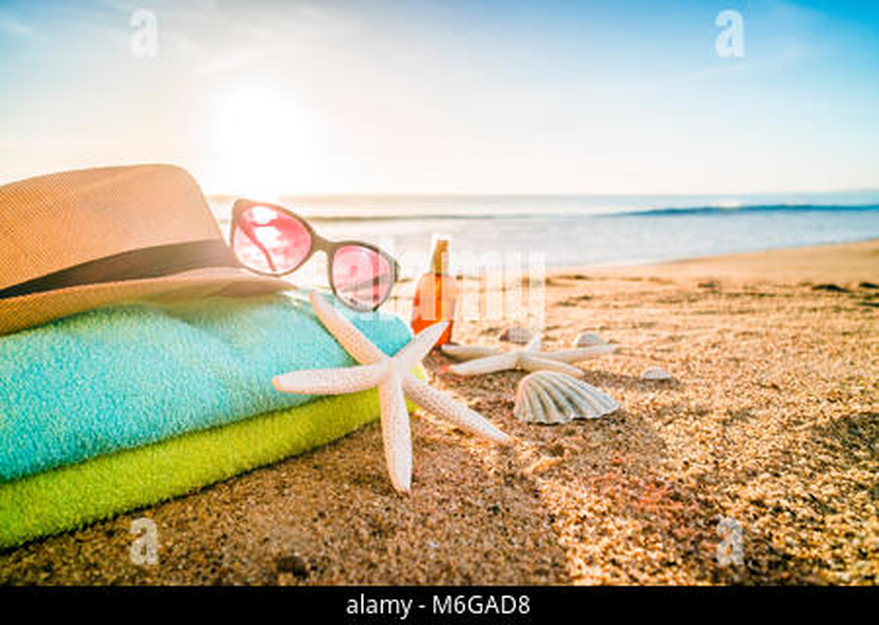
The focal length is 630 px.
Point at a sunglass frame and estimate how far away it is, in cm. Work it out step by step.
Pixel: (313, 250)
Edge pixels: (233, 213), (395, 284)
Size in pixels = √((395 − 233)² + (284 − 213)²) = 177 px
Physical size ≈ 13.7 cm
Depth = focal length × physical size ÷ size in pixels = 630 × 13.7 ÷ 177 = 48.8 cm
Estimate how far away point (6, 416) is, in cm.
31.9
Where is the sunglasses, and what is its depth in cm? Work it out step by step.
Pixel: (299, 243)
Edge pixels: (233, 221), (393, 286)
Size in pixels = √((393 − 233)² + (286 − 221)²) = 173 px
Physical size ≈ 13.4 cm
Depth = focal length × physical size ÷ size in pixels = 630 × 13.4 ÷ 173 = 48.8 cm
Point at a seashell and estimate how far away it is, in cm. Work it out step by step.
Pixel: (559, 399)
Edge pixels: (516, 395), (618, 405)
Size in pixels = √((618 − 516)² + (405 − 395)²) = 102 px
Physical size ≈ 8.0 cm
Depth = focal length × physical size ÷ size in pixels = 630 × 8.0 ÷ 102 = 49.4 cm
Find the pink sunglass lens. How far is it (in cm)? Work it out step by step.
Pixel: (270, 241)
Edge pixels: (235, 231), (309, 250)
Size in pixels = √((309 − 235)² + (250 − 231)²) = 76 px
Physical size ≈ 5.9 cm
Depth = focal length × physical size ÷ size in pixels = 630 × 5.9 ÷ 76 = 48.9 cm
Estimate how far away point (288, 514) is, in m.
0.361
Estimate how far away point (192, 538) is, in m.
0.341
